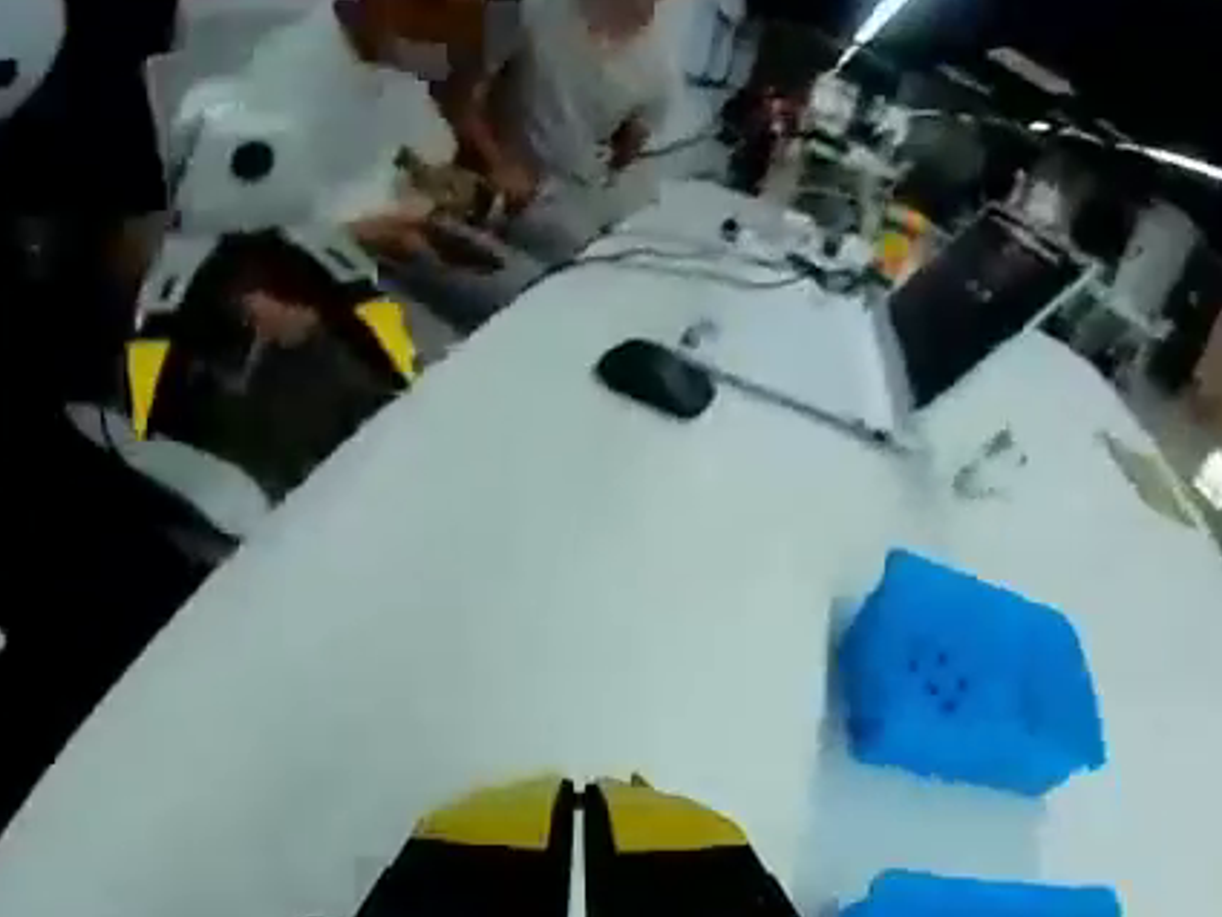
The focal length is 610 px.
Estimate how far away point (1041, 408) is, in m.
0.728
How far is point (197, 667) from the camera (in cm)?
24.8
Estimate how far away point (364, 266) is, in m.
0.289
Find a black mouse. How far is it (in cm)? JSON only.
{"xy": [641, 370], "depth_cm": 47.8}
